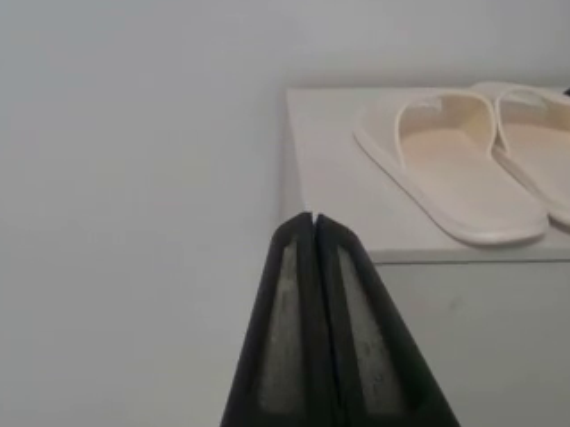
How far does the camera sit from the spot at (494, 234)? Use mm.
around 377 millimetres

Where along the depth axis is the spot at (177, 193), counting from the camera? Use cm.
around 68.0 centimetres

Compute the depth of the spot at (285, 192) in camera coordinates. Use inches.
around 23.2 inches

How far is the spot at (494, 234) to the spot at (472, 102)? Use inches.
around 5.4 inches

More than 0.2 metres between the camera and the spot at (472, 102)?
yes

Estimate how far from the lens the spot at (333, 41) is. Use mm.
around 615 millimetres

